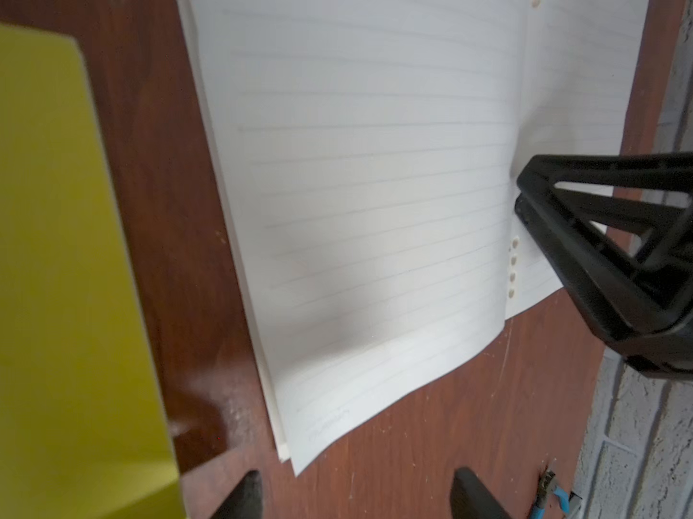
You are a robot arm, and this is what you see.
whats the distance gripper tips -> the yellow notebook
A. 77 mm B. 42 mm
A
